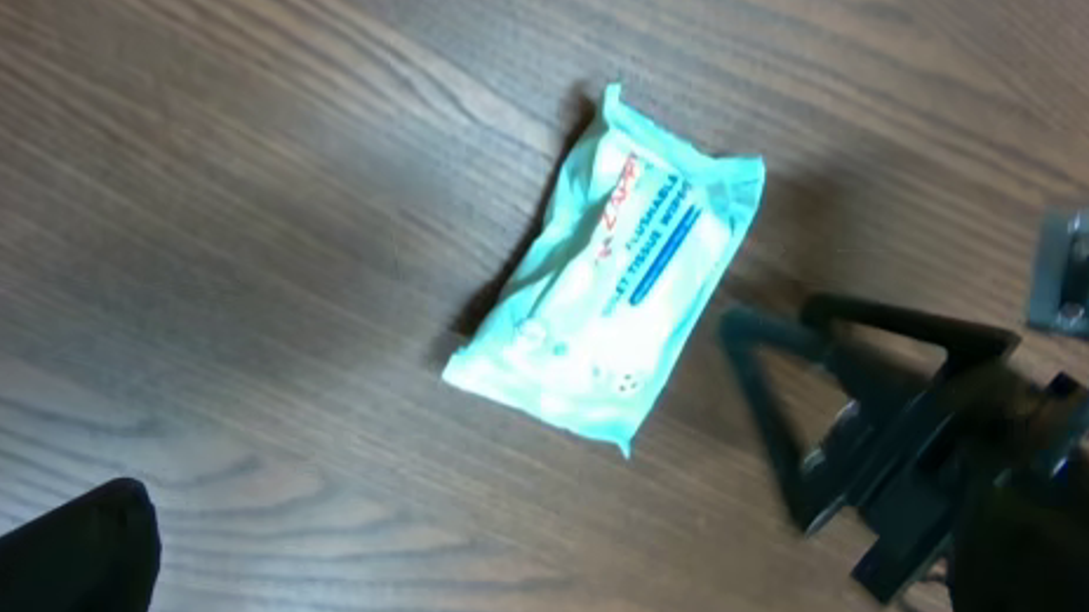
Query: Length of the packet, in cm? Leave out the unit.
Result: 11.7
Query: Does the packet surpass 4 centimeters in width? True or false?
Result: True.
